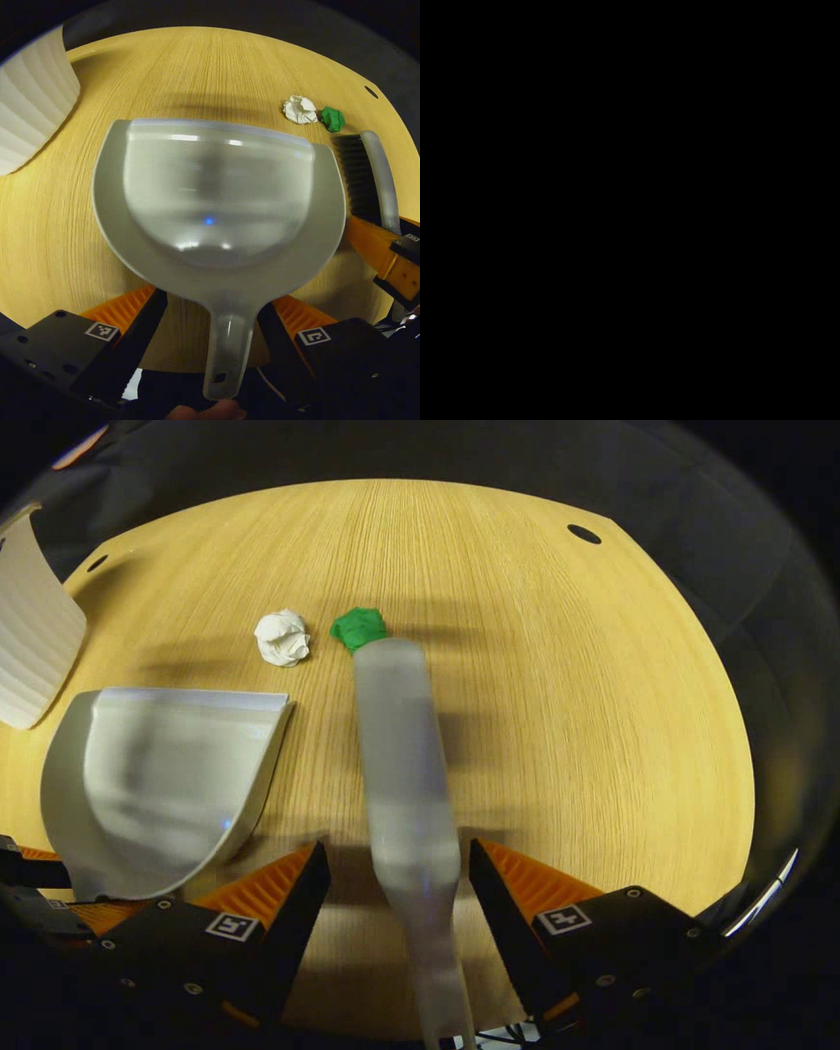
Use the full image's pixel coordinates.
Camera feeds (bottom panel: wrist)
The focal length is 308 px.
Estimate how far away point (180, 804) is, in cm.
15.6
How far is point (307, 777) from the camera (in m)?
0.168
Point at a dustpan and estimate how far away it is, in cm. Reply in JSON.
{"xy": [154, 782], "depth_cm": 15.9}
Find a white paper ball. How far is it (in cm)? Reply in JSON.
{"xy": [282, 637], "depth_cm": 18.2}
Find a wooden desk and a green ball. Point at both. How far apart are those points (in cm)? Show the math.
Wooden desk: at (589, 695), depth ~ 18.9 cm
Green ball: at (358, 627), depth ~ 19.1 cm
Offset across the image ~ 17.0 cm
Depth offset = 19.1 - 18.9 = 0.2 cm
Distance = sqrt(offset across the image**2 + depth offset**2) = sqrt(17.0**2 + 0.2**2) = 17.0 cm
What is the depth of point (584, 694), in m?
0.189
